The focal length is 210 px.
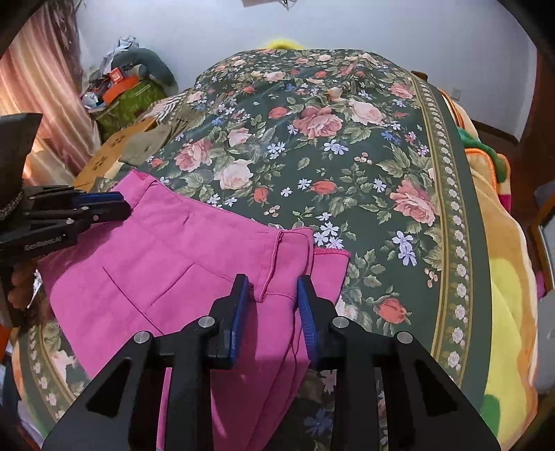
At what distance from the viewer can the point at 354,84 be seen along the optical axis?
0.886 ft

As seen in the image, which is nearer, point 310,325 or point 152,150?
point 310,325

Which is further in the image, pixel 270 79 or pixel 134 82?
pixel 134 82

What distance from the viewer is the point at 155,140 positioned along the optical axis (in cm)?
47.1

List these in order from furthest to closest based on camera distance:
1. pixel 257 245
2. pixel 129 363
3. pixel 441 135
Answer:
1. pixel 441 135
2. pixel 257 245
3. pixel 129 363

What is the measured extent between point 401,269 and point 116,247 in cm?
23.1

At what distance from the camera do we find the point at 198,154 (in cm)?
24.9

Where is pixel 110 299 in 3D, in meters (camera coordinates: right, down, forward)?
(-0.123, 0.053, 0.123)

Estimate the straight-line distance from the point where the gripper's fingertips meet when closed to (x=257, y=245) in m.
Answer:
0.03

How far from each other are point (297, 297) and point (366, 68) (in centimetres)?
44.1

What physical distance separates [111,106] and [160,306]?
5.439 ft

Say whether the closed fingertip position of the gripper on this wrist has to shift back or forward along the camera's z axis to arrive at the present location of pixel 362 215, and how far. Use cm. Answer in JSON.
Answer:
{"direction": "forward", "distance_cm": 3.7}

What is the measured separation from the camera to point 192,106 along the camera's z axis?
516 mm

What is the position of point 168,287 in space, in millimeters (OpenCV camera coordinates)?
(-71, 39, 131)

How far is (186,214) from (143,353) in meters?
0.14

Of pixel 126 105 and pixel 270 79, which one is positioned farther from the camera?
pixel 126 105

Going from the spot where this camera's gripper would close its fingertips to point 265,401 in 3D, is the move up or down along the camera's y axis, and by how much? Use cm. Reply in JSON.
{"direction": "down", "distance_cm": 4.8}

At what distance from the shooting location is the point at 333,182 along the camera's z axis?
0.20 meters

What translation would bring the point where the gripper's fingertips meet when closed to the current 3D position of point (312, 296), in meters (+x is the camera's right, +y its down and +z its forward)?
(0.018, -0.005, -0.033)

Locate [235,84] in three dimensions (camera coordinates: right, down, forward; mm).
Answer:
(-103, -407, 497)

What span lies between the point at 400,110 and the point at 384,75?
0.15 meters

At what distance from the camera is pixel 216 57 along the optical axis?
3.652 ft

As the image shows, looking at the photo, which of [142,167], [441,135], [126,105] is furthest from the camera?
[126,105]

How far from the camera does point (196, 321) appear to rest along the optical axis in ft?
0.25

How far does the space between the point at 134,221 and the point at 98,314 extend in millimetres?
95

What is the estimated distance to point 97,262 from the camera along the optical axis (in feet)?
0.47

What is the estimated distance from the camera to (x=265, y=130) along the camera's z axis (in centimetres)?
26.1
